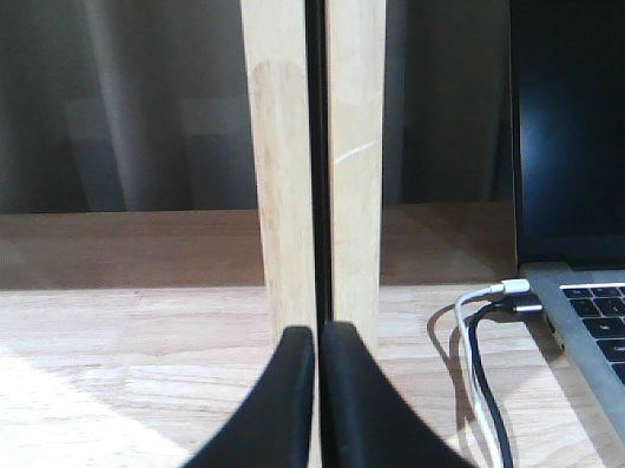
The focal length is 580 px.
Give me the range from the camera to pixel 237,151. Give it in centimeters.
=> 60.1 centimeters
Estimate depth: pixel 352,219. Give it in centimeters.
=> 19.9 centimeters
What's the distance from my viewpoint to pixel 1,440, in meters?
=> 0.309 meters
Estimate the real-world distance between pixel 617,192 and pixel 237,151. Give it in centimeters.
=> 35.2 centimeters
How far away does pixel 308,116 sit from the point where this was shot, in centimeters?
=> 16.8 centimeters
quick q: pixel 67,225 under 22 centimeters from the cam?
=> No
